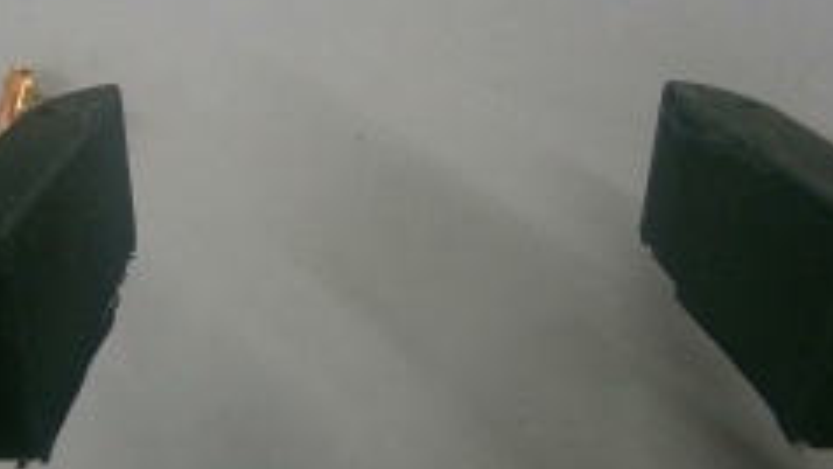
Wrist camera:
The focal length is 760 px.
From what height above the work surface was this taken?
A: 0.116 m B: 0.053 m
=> A
